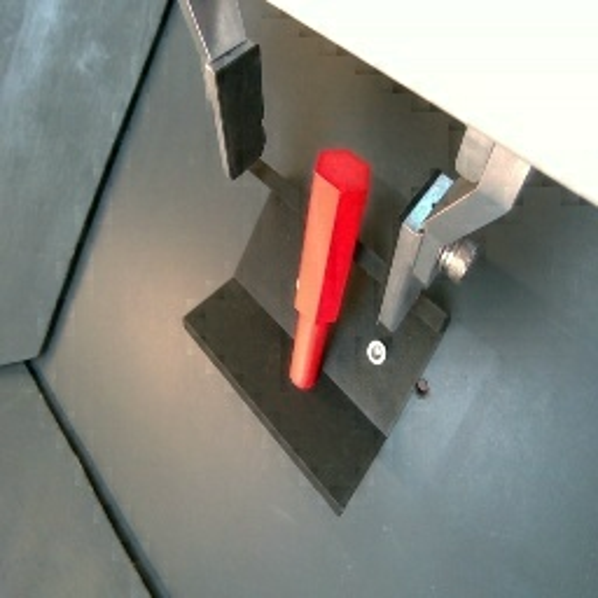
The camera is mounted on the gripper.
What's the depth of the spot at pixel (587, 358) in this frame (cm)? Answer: 16.2 centimetres
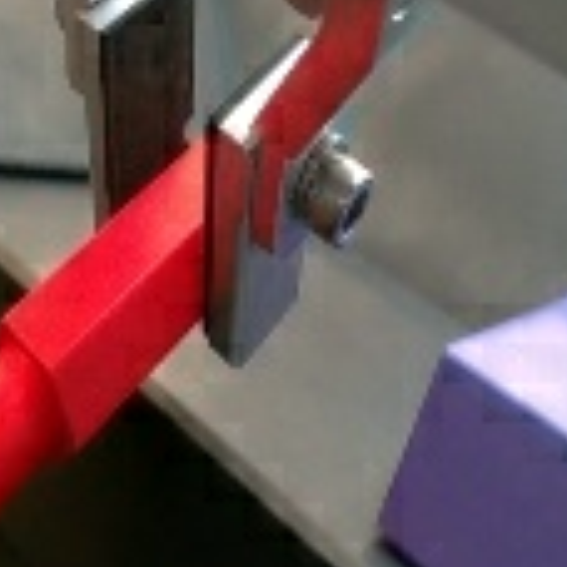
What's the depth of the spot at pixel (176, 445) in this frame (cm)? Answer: 14.0 centimetres
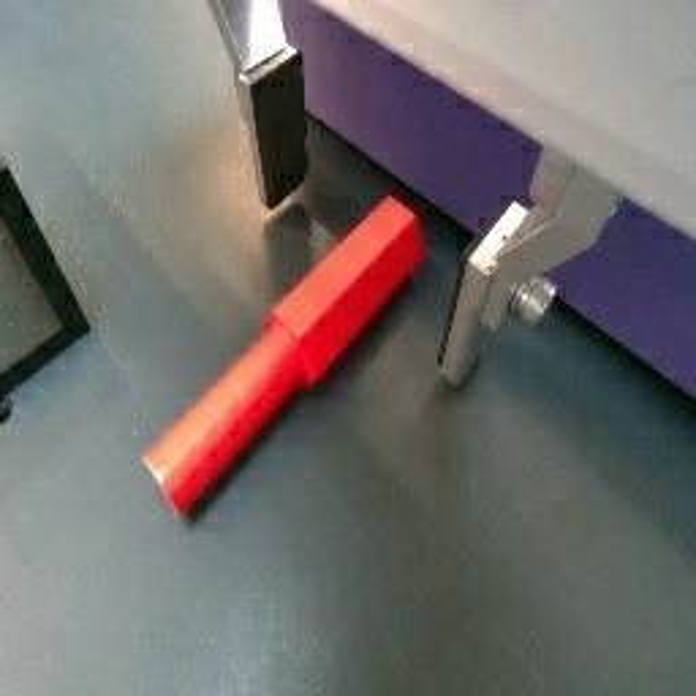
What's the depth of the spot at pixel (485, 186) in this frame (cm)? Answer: 15.0 centimetres
